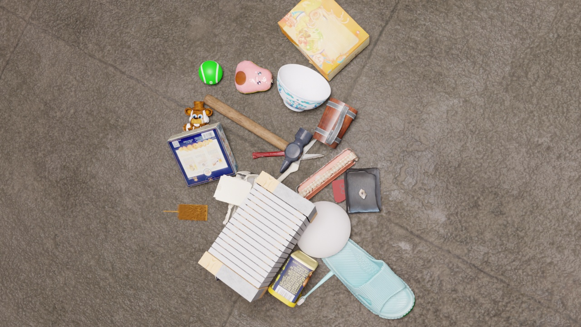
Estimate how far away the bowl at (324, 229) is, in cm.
105.2
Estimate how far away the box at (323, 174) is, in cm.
108.2
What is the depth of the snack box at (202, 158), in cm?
111.7
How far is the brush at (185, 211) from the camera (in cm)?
116.1
